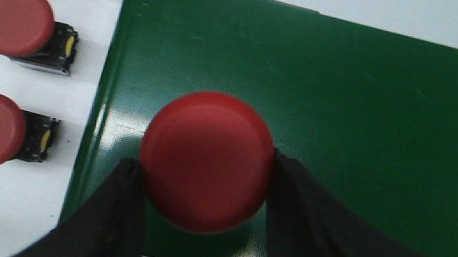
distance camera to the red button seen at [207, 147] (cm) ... 12
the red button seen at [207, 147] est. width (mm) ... 39
